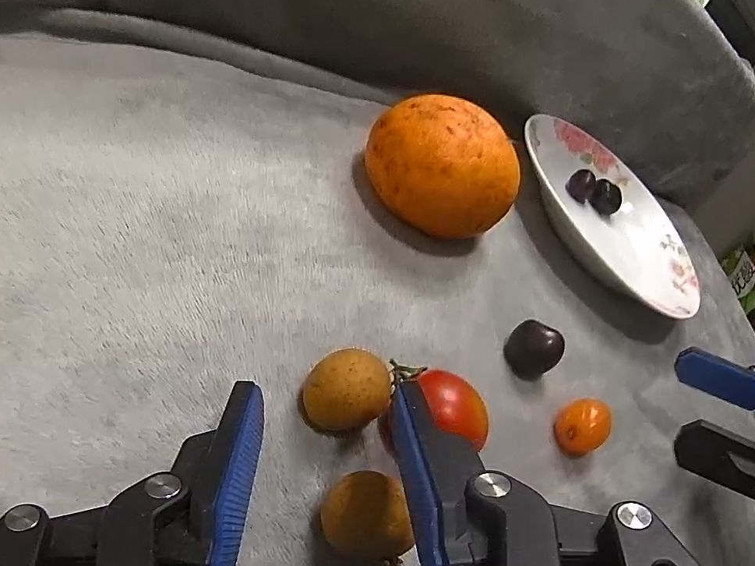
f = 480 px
quick q: the large orange at 439,160 or the dark round plum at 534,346, which is smaller in real life? the dark round plum
vertically in the picture, does the white floral plate at 633,248 go down or up to reach the large orange at 439,160? up
What is the camera-frame offset (left/right, up/down, forward/back) of the large orange at 439,160 relative to the grey cushion at 32,234? right: 5.7 in; up: 1.3 in; forward: 1.8 in
Moving the large orange at 439,160 toward the dark round plum: up or down, as seen in the picture? down
What horizontal direction, left or right, takes the grey cushion at 32,234 to the white floral plate at 633,248 in this picture? right
